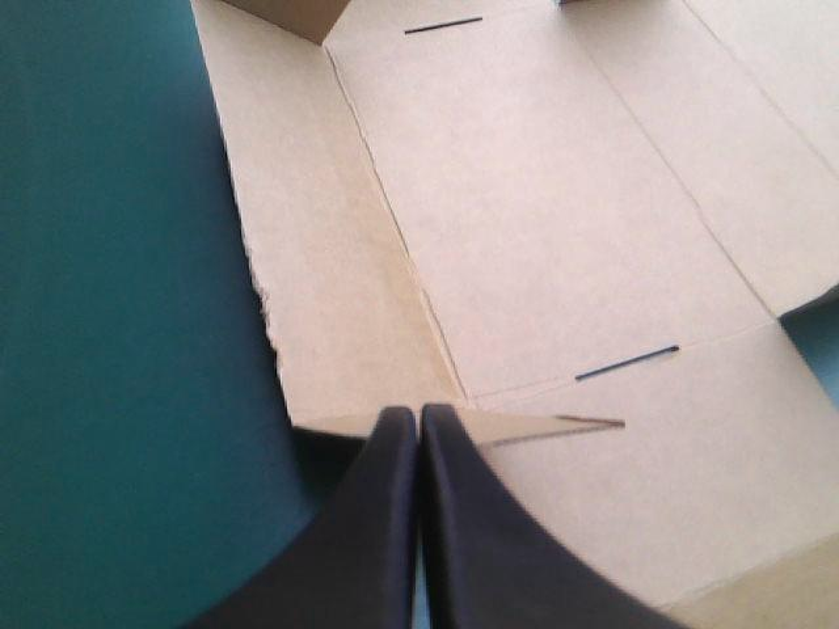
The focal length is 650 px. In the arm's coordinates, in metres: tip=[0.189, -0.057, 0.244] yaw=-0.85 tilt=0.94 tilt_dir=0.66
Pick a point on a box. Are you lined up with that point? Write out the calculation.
Box: at (551, 197)
Going straight down, the gripper lands at: (390, 594)
Offset right in the image ~ 0.094 m
Offset up in the image ~ 0.207 m
Image right, in the arm's axes = (cos(yaw), sin(yaw)) = (cos(-0.85), sin(-0.85)) = (0.660, -0.751)
Image up, in the arm's axes = (-sin(yaw), cos(yaw)) = (0.751, 0.660)
Move = offset right * image right + offset up * image up = 0.094 * (0.660, -0.751) + 0.207 * (0.751, 0.660) = (0.217, 0.066) m
Goal = tip + move = (0.189, -0.057) + (0.217, 0.066) = (0.406, 0.009) m
Length of the move = sqrt(0.217**2 + 0.066**2) = 0.227 m
Lined up (within 0.02 m)? 0.227 >= 0.02, so no
